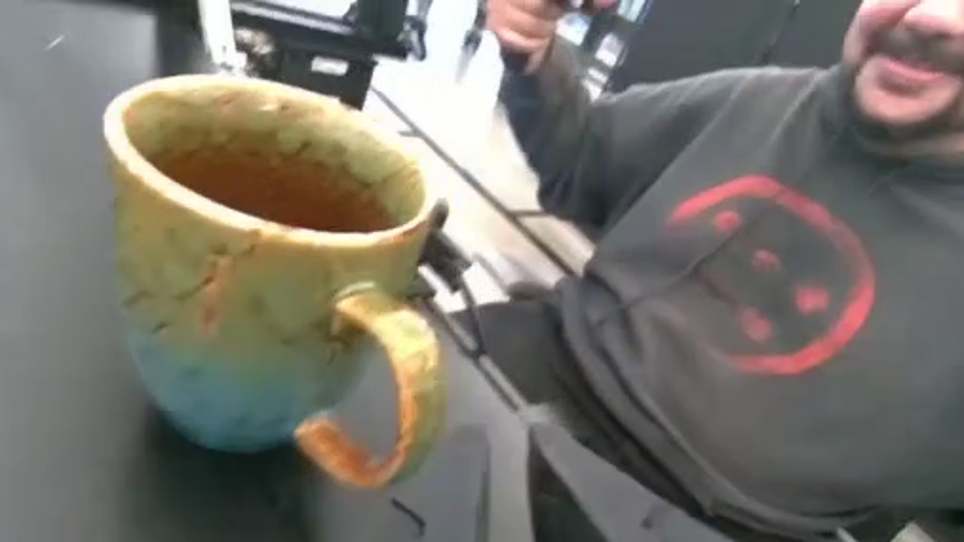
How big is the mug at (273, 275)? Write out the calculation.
Real span ≈ 13.1 cm
Edges: (272, 445), (276, 83)
Span in the image = sqrt((276 - 272)^2 + (445 - 83)^2) = 362 px
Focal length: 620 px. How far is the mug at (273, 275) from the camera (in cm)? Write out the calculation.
Distance = focal length * real span / span in the image = 620 * 13.1 / 362 = 22.4 cm
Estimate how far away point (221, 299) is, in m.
0.167
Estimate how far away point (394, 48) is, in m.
0.747
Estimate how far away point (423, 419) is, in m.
0.173
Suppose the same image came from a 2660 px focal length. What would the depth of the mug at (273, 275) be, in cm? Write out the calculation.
Distance = focal length * real span / span in the image = 2660 * 13.1 / 362 = 96.3 cm
